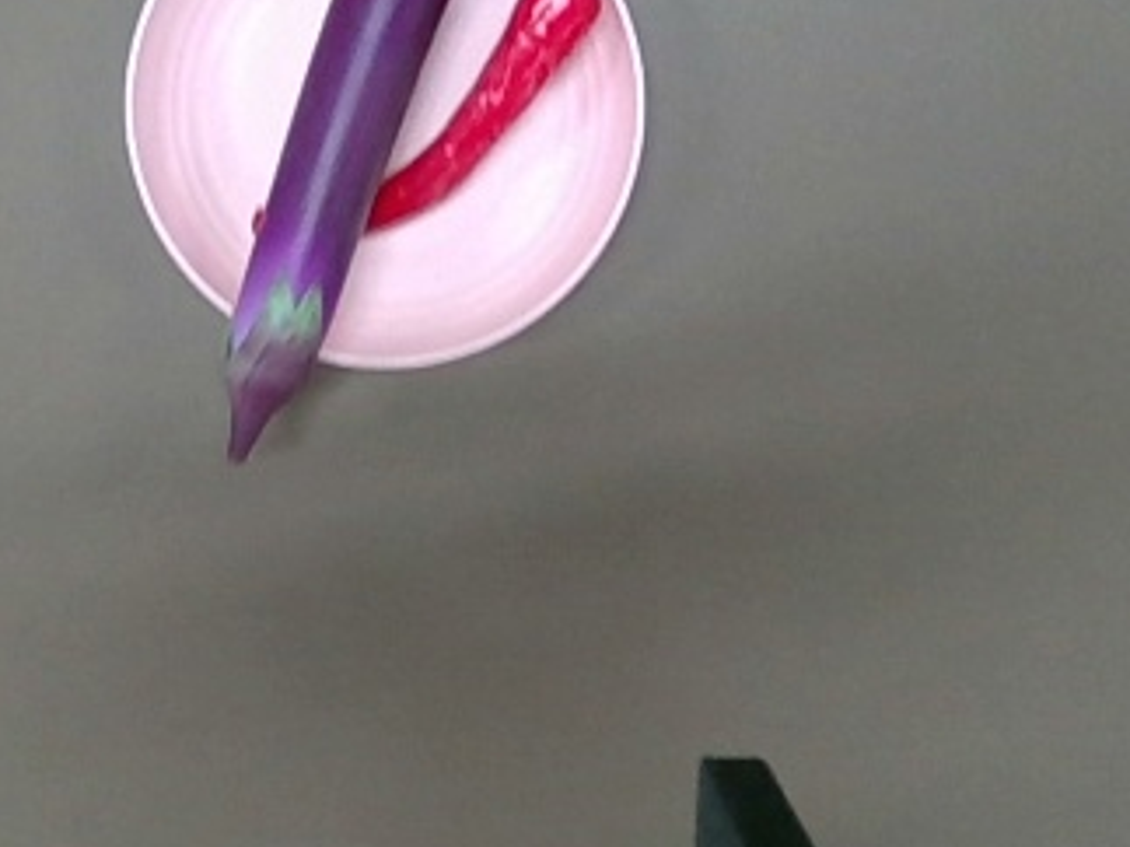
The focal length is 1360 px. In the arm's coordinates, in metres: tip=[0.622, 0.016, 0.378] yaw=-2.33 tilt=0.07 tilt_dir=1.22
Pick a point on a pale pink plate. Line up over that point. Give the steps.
Pale pink plate: at (453, 281)
Spot straight below the gripper: (428, 318)
Error right in the picture ≈ 0.010 m
Error up in the picture ≈ 0.014 m
Picture right, in the arm's axes = (cos(yaw), sin(yaw)) = (cos(-2.33), sin(-2.33)) = (-0.688, -0.725)
Picture up, in the arm's axes = (-sin(yaw), cos(yaw)) = (0.725, -0.688)
Move = error right × picture right + error up × picture up = 0.010 × (-0.688, -0.725) + 0.014 × (0.725, -0.688) = (0.003, -0.017) m
Target = tip + move = (0.622, 0.016) + (0.003, -0.017) = (0.625, -0.001) m
Distance to move = √(0.003² + (-0.017)²) = 0.017 m
Lined up already (within 0.02 m)? 0.017 < 0.02, so yes
